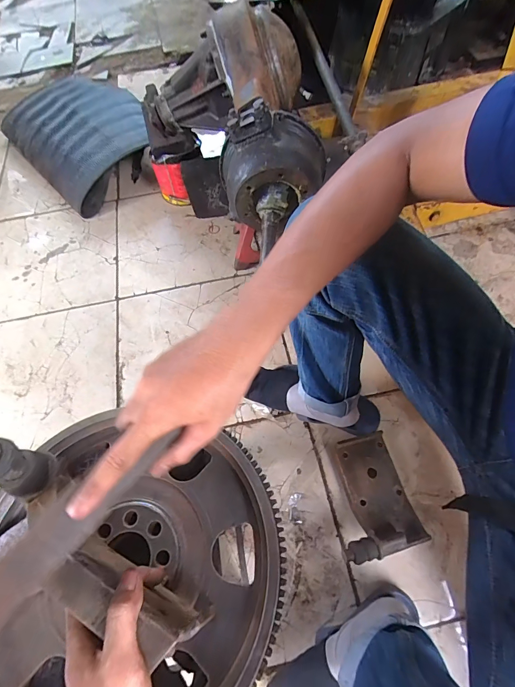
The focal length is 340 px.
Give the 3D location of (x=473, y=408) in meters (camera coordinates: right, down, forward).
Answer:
(0.258, 0.078, 0.398)

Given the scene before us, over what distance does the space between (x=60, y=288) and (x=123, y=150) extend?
1.548 feet

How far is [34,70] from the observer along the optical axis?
4.774 feet

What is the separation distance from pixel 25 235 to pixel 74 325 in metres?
0.40

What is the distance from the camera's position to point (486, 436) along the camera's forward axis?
15.51 inches

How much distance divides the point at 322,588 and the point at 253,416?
1.102 feet

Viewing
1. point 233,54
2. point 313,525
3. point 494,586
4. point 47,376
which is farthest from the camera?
point 47,376

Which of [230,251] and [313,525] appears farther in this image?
[230,251]

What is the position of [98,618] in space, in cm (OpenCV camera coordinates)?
(-11.0, 19.1, 23.5)

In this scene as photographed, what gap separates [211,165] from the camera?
94.3 centimetres

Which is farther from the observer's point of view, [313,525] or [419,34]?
[419,34]

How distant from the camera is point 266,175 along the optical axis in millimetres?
564

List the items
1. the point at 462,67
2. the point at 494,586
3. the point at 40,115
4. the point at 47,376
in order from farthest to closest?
1. the point at 462,67
2. the point at 40,115
3. the point at 47,376
4. the point at 494,586

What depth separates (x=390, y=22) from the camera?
95.5 cm

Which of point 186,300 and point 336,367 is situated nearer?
point 336,367

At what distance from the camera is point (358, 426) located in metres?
0.68

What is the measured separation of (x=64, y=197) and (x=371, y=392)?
3.583 feet

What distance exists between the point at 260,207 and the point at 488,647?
0.64 m

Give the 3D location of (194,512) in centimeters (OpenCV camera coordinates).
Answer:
(-6.8, 18.6, 37.1)

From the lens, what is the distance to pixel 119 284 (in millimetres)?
945

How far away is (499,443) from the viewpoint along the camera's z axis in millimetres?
388

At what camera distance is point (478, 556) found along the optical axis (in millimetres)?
353

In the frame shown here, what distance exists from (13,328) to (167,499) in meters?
0.76
